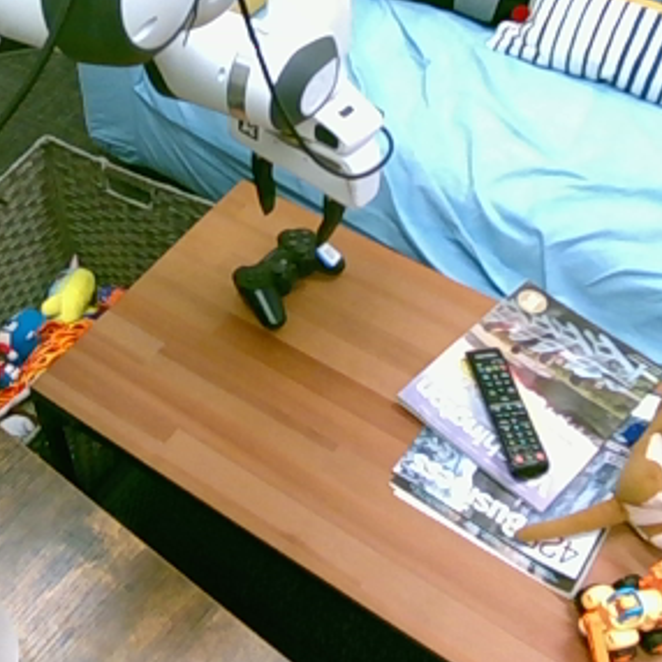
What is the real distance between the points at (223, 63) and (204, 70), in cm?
2.0
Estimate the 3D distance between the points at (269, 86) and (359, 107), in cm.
16.5
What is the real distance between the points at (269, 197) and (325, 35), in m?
0.295
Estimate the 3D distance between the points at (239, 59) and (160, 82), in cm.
9.2
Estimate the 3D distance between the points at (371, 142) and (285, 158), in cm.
11.1
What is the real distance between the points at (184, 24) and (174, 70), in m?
0.201
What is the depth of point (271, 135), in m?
1.027
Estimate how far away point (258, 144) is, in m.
1.055
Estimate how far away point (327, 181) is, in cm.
99.8
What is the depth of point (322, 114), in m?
0.937
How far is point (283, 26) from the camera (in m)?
0.835
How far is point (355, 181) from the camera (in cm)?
95.8
